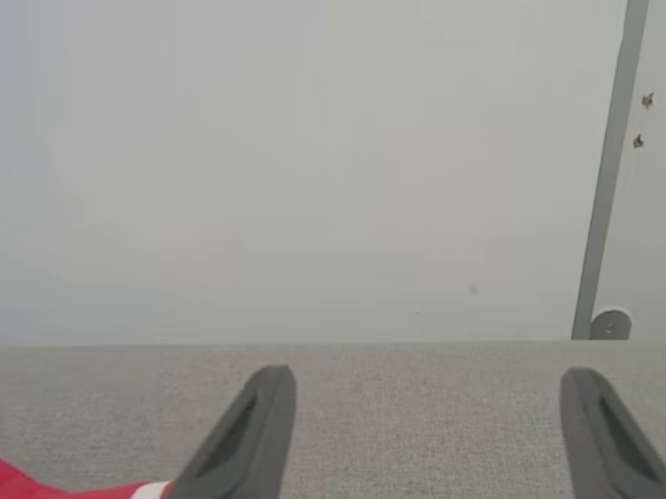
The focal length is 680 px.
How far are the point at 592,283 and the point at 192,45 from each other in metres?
0.421

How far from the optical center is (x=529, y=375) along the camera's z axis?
40.6 centimetres

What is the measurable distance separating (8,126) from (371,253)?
0.304m

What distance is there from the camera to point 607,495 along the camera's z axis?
0.078 meters

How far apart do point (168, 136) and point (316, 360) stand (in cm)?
24.3

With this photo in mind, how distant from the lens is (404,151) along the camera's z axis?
0.566 metres

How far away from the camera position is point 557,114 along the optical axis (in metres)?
0.544

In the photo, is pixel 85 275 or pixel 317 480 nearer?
pixel 317 480

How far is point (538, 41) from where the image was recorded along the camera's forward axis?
0.523 m

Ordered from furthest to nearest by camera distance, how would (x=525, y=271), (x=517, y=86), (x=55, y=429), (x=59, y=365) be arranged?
1. (x=525, y=271)
2. (x=517, y=86)
3. (x=59, y=365)
4. (x=55, y=429)

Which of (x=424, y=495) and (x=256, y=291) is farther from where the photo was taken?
(x=256, y=291)

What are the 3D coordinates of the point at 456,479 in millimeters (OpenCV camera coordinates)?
(60, 112, 316)

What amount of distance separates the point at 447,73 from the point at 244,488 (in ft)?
1.629

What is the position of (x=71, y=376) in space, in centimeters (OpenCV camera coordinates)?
(-15.5, 7.7, 42.1)

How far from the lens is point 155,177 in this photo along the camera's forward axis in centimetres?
58.7

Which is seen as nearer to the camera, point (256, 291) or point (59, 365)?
point (59, 365)

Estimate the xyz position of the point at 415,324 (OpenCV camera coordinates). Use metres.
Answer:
(0.079, 0.071, 0.635)

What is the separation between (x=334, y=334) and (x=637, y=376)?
307 millimetres

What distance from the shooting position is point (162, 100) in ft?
1.836

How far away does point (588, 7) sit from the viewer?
51.0 centimetres

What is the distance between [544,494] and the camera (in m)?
0.303

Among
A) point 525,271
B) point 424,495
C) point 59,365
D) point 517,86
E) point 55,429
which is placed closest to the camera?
point 424,495

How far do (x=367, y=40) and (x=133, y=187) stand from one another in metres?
0.227
